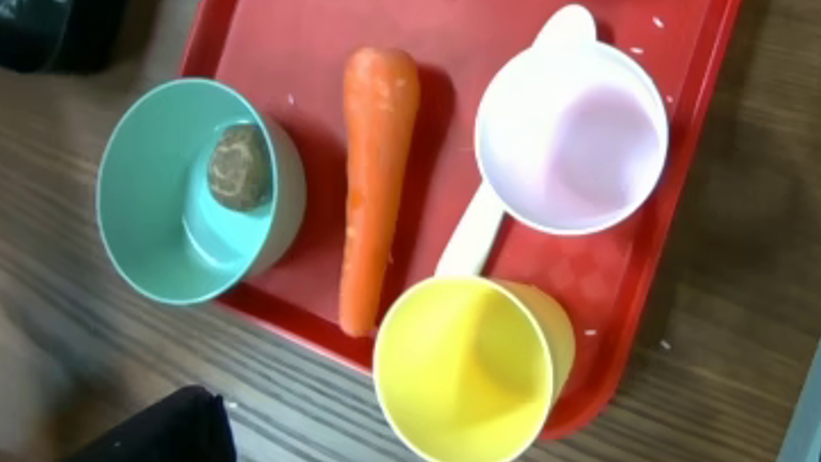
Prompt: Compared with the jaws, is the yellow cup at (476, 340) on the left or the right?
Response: I'm going with left.

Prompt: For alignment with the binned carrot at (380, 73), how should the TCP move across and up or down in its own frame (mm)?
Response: You'd move 70 millimetres to the left and 44 millimetres down.

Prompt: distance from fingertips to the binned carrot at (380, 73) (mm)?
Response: 288 millimetres from the fingertips.

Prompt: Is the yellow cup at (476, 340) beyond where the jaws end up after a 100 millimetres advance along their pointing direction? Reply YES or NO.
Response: YES

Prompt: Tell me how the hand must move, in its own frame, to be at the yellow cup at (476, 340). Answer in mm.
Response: The fingertips will meet the yellow cup at (476, 340) after a gripper-frame move of 22 millimetres to the left, 158 millimetres down and 216 millimetres forward.

